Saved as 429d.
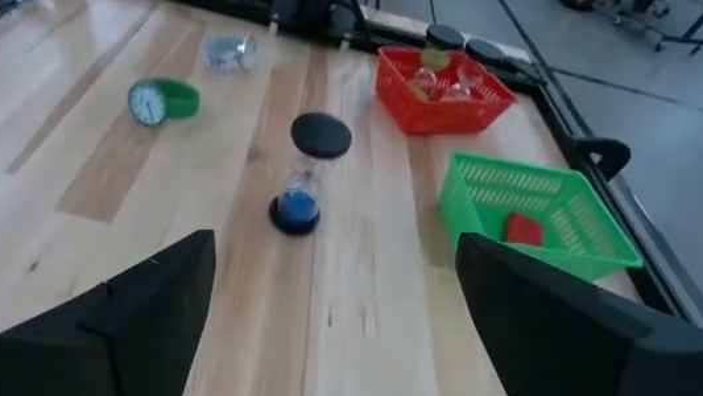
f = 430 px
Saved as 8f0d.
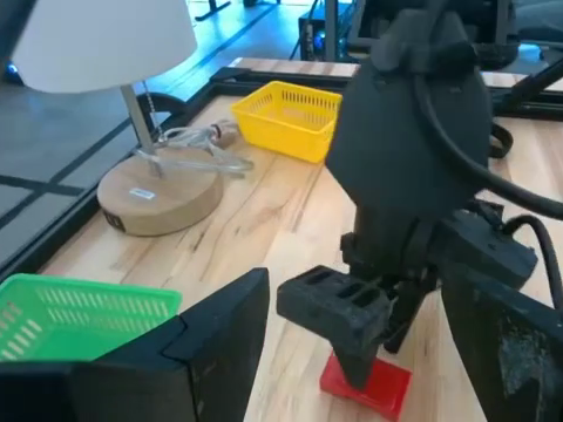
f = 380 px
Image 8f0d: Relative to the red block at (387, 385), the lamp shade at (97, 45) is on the left in the image.
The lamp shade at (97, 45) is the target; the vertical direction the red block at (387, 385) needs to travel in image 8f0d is up.
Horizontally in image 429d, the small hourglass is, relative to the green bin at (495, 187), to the left.
